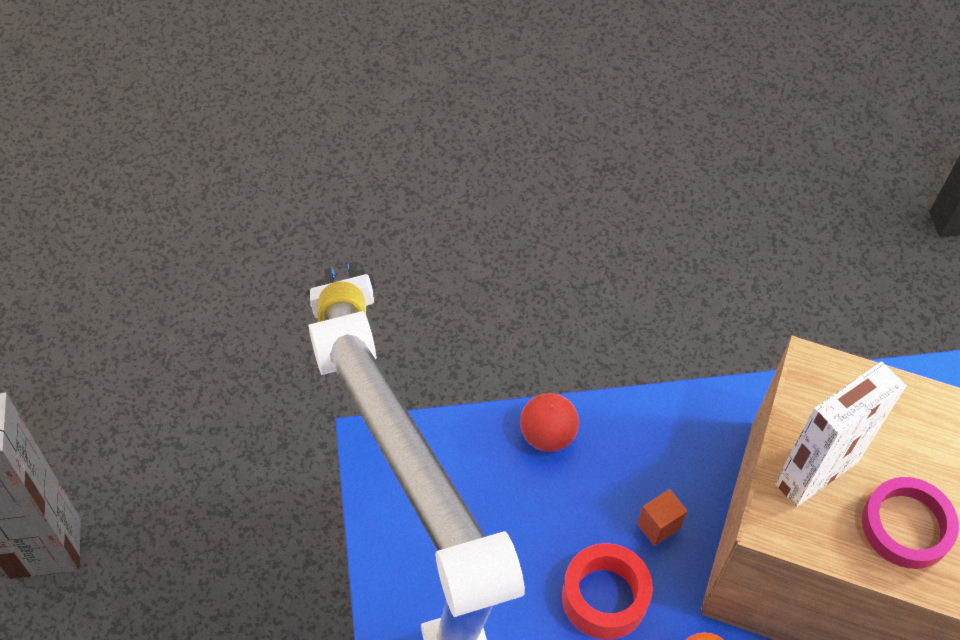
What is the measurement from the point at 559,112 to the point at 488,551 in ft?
7.013

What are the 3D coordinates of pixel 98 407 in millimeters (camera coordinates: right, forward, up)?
(-799, 2679, -183)

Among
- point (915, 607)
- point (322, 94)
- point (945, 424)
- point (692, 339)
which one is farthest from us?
point (322, 94)

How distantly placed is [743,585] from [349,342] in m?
0.553

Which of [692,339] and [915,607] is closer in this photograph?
[915,607]

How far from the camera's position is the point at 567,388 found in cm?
273.5

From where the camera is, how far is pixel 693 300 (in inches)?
112.77

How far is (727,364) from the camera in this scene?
2778mm

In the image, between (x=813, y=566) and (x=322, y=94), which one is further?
(x=322, y=94)

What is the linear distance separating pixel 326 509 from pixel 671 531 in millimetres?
1050

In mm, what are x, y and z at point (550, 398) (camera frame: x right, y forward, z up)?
(95, 1729, -106)

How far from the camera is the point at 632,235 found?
2.956m

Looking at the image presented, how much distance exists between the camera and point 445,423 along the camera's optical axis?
5.852ft

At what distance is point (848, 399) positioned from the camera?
4.391 feet

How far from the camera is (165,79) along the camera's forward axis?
3172mm

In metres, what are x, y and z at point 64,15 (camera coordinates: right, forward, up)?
(-1.065, 3.280, 0.780)

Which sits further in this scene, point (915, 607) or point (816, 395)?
point (816, 395)

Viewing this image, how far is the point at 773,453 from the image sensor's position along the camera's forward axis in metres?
1.511

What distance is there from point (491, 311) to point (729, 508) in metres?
1.191

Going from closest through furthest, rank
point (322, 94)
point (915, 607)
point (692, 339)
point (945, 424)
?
point (915, 607)
point (945, 424)
point (692, 339)
point (322, 94)

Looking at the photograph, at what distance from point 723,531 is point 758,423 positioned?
0.150 m

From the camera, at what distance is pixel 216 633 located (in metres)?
2.429

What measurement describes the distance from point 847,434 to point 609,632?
434 mm
